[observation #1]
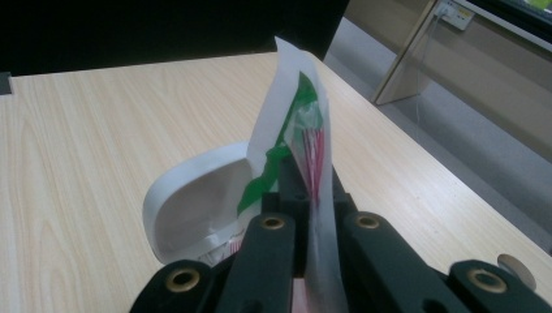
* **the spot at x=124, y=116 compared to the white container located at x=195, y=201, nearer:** The white container located at x=195, y=201.
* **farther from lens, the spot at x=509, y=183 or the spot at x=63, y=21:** The spot at x=509, y=183.
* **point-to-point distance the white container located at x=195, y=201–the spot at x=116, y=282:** 17 cm.
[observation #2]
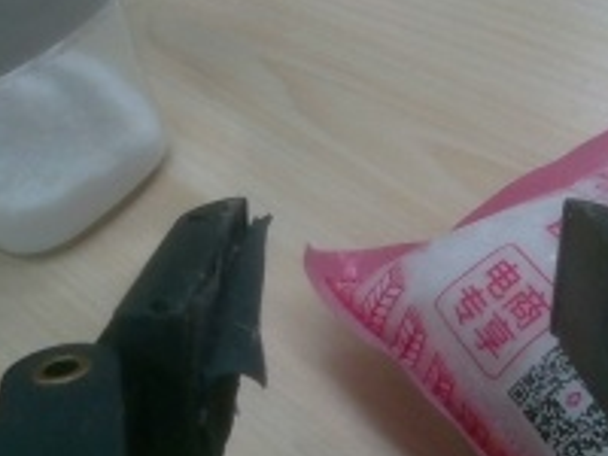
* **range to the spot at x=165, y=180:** 24 cm.
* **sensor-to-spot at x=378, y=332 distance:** 17 cm.
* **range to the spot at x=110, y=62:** 20 cm.
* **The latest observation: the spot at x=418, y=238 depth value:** 21 cm.
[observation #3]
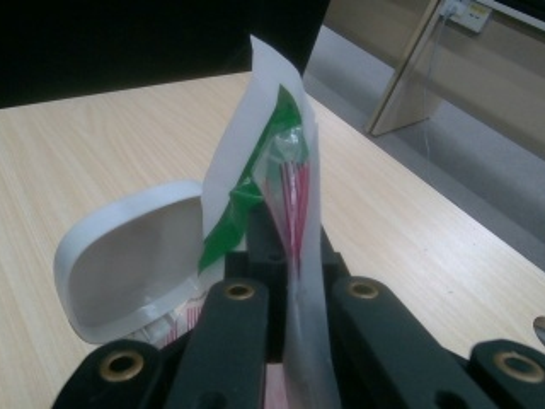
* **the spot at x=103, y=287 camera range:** 14 cm.
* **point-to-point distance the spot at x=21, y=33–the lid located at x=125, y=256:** 42 cm.
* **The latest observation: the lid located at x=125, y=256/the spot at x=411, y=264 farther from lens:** The spot at x=411, y=264.
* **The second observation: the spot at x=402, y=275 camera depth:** 17 cm.
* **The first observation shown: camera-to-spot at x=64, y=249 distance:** 25 cm.
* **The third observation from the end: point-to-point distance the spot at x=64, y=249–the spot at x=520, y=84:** 170 cm.
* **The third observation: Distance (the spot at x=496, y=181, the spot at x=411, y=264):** 172 cm.
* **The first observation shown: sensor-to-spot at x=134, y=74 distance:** 44 cm.
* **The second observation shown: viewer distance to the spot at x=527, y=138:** 24 cm.
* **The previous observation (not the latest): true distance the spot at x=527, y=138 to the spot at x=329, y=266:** 10 cm.
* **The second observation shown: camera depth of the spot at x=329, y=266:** 18 cm.
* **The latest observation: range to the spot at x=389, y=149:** 180 cm.
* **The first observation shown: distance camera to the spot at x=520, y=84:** 127 cm.
